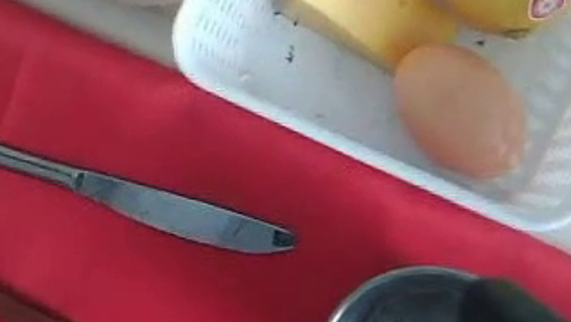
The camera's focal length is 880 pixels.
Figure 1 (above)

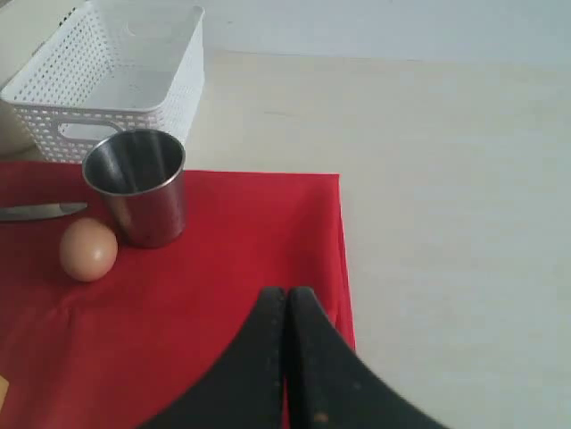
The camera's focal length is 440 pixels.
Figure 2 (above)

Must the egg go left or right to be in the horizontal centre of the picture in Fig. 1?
left

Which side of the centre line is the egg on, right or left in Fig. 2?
left

